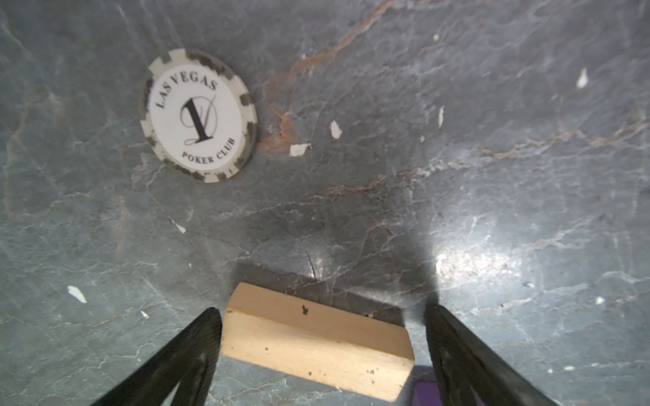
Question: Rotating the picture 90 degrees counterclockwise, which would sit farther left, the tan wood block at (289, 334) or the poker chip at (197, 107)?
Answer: the poker chip

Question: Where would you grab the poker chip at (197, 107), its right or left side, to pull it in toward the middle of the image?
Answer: right

